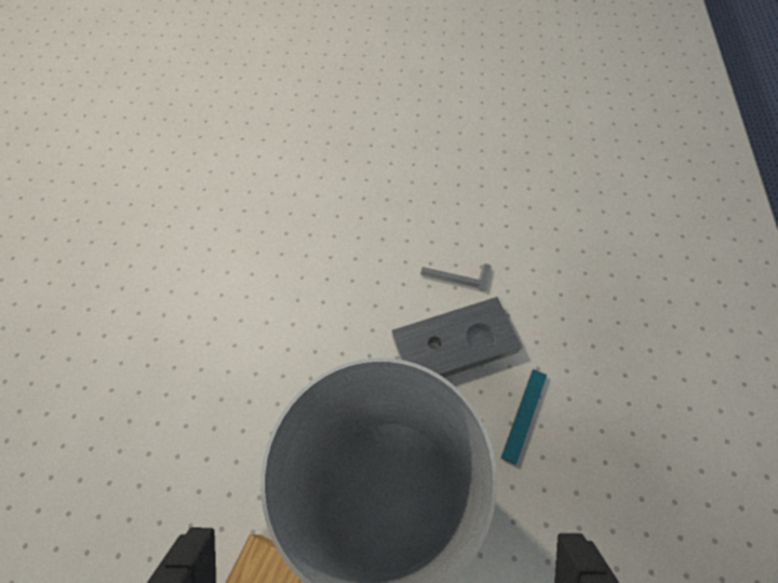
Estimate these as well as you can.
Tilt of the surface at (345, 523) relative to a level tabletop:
0°
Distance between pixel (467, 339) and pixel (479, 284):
43 mm
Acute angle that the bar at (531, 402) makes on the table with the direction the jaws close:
65°
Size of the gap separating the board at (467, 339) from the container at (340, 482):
25 mm
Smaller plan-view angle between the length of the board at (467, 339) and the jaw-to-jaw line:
19°
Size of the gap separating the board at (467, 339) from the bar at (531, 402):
14 mm
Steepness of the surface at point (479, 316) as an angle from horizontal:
0°
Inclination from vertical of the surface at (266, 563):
90°
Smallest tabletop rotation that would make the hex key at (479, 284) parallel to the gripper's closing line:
15°
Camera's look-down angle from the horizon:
63°
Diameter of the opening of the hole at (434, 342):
9 mm
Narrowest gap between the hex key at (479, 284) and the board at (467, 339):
10 mm
